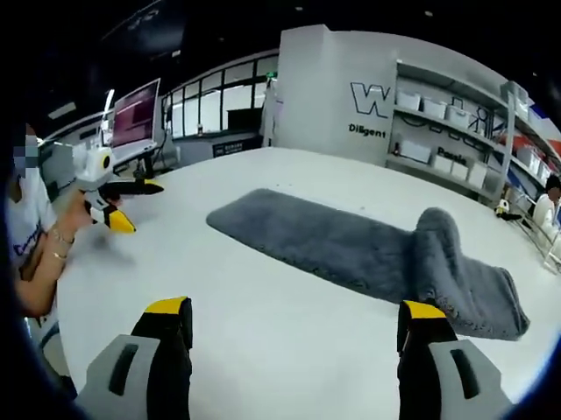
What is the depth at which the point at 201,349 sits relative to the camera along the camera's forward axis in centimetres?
12.5

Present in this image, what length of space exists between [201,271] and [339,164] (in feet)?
2.456

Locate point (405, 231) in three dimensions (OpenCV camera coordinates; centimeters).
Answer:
(22.2, 2.6, 31.0)

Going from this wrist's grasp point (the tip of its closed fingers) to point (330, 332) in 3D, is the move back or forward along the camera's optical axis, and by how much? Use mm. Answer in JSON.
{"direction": "forward", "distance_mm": 26}

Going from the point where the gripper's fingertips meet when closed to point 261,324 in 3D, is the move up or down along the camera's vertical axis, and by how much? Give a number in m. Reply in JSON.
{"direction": "down", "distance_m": 0.050}

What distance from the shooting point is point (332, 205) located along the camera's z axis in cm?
40.2

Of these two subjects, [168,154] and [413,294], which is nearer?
[413,294]

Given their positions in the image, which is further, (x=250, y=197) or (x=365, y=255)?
(x=250, y=197)

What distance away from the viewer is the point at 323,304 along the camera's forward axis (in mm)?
185

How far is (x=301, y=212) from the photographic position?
0.352 m

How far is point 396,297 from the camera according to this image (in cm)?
18.1

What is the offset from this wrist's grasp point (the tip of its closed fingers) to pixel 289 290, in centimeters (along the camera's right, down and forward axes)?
(-1.2, 2.8, 7.4)

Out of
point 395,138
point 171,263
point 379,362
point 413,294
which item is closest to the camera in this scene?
point 379,362

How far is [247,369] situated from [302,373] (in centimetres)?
4.7

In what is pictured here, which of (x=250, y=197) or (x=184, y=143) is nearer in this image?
(x=250, y=197)

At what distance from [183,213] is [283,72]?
278.3 cm

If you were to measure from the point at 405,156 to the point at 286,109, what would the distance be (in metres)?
1.757

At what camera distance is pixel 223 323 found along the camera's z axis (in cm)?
15.5

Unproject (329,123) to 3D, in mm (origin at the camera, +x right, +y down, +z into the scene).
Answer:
(539, -1325, 2319)

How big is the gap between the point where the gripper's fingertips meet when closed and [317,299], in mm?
76

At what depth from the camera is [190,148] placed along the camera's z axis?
2109 millimetres

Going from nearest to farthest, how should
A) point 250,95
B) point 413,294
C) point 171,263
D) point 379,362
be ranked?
1. point 379,362
2. point 413,294
3. point 171,263
4. point 250,95

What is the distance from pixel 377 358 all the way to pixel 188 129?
5.957 m

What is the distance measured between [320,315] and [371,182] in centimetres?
53.6

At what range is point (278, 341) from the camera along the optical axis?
144 millimetres

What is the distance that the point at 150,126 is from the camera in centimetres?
42.9

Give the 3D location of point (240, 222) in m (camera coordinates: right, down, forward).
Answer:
(-0.085, 0.008, 0.306)
